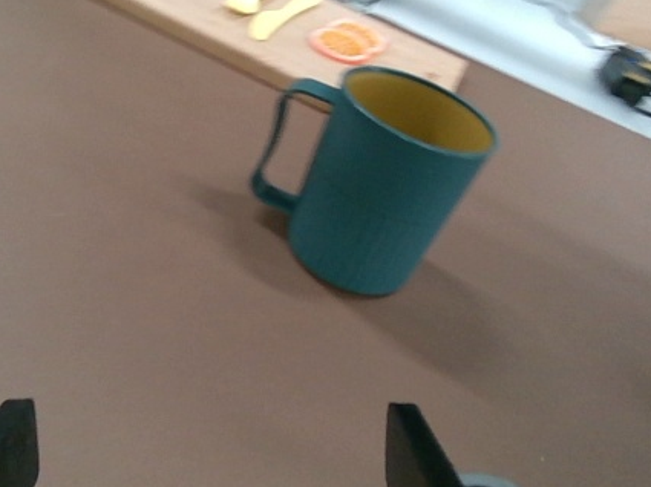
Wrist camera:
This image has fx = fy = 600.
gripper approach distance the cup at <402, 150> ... 105 mm
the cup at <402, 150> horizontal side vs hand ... Right
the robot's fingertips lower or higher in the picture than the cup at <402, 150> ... Lower
